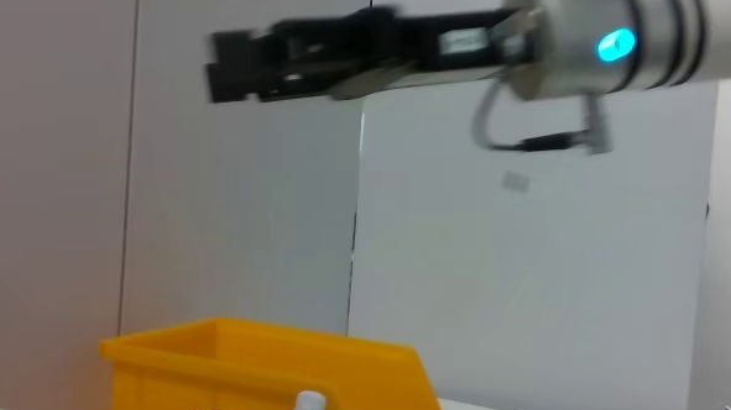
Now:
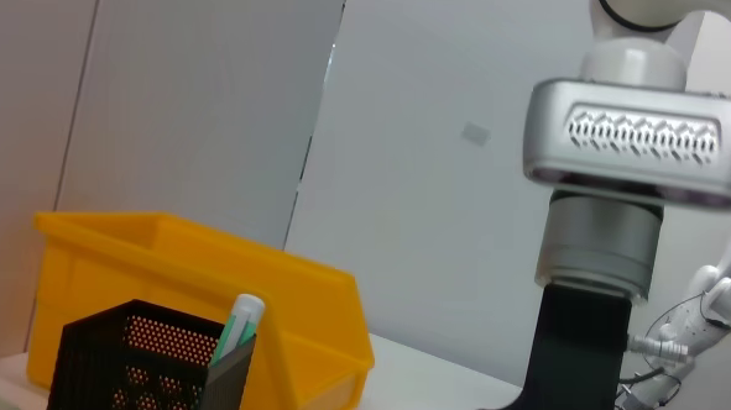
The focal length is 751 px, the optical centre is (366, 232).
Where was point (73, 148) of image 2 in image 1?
[127, 272]
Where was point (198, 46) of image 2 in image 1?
[230, 152]
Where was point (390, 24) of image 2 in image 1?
[411, 93]
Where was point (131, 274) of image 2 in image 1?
[196, 387]
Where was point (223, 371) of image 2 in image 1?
out of view
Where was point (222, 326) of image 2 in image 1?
out of view
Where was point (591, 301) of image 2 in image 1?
moved
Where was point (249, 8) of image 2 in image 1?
[273, 106]
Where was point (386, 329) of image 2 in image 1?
[461, 393]
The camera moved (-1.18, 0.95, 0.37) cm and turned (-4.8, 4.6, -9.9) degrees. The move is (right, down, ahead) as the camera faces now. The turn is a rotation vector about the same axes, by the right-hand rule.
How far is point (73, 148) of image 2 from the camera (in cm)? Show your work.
Match in image 1: (127, 272)
Lens distortion: small
Without the rotation = (127, 272) rotated by (4.8, -4.6, 9.9) degrees = (61, 161)
Parallax in y = 161 − 148 = 13 px
Pixels from centre = 161 − 232 = -71 px
Depth = (focal length × move down − pixels from centre × move ahead) / parallax = (751 × 0.95 − (-71) × 0.37) / 13 = (713.45 − (-26.27)) / 13 = 739.72 / 13 = 56.9 cm
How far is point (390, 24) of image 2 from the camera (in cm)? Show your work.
Match in image 1: (411, 93)
Lens distortion: small
Without the rotation = (411, 93) rotated by (4.8, -4.6, 9.9) degrees = (380, 32)
Parallax in x = 380 − 390 = -10 px
Pixels from centre = 380 − 366 = 14 px
Depth = (focal length × move right − pixels from centre × move ahead) / parallax = (751 × (-1.18) − 14 × 0.37) / (-10) = (-886.18 − 5.18) / (-10) = -891.36 / (-10) = 89.1 cm
